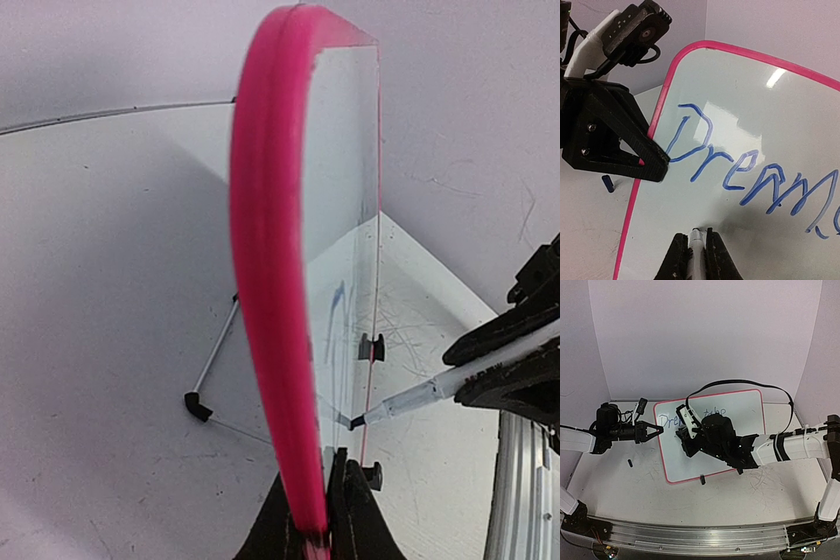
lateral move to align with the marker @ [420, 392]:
Right by 0.03 m.
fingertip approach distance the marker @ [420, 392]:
0.04 m.
